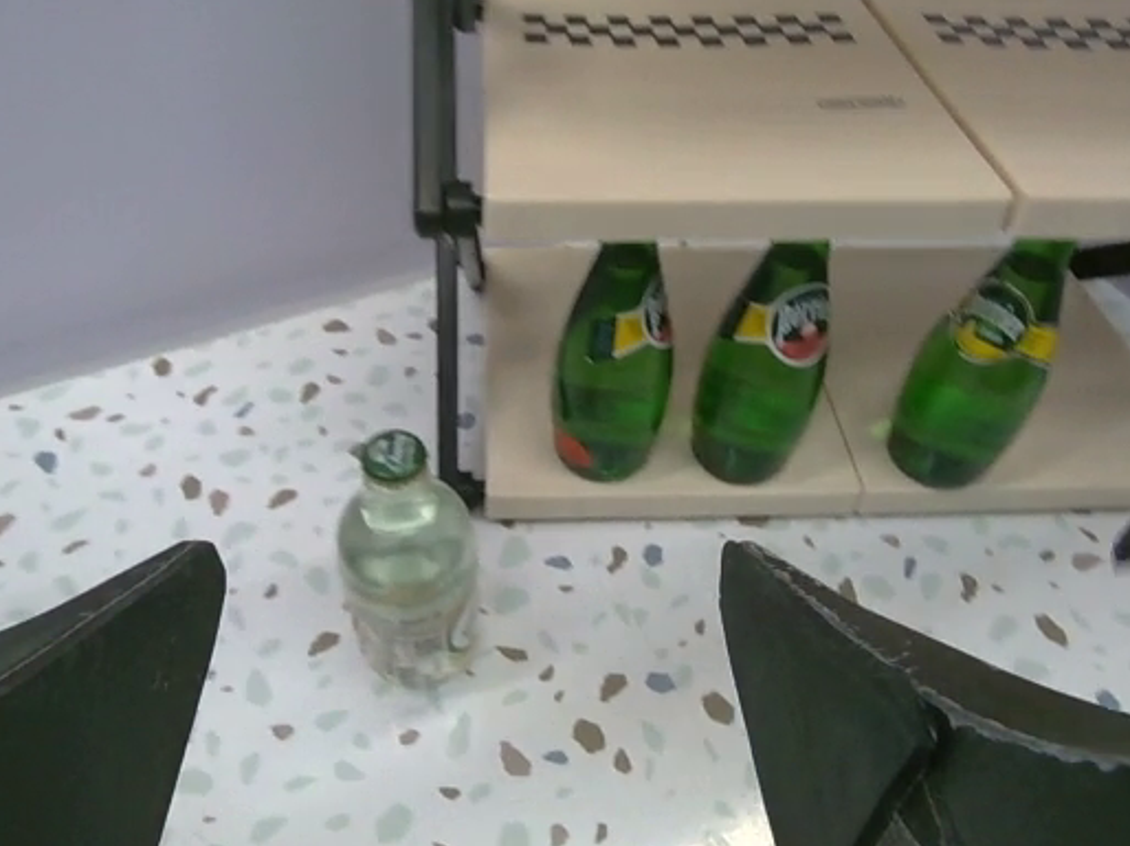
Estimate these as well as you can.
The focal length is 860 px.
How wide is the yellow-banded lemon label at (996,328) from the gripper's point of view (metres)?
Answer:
0.04 metres.
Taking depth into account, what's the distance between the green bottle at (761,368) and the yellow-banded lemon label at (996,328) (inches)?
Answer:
5 inches.
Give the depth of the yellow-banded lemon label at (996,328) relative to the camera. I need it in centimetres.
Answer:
44 centimetres.
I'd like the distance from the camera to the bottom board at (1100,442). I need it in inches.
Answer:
22 inches.
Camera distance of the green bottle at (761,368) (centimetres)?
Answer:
45 centimetres.
